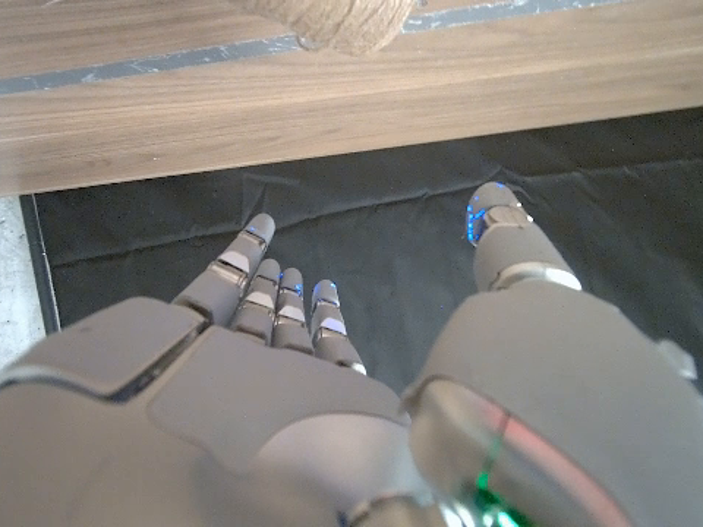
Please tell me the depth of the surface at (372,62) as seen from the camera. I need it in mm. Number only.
307
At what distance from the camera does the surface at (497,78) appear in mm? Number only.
375
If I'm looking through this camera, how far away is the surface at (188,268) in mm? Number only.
524
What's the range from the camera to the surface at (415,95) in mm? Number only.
383
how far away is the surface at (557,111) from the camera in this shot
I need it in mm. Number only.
495
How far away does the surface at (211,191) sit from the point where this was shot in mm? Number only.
525
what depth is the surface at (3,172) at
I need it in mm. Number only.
396
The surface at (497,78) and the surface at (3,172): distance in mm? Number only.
623
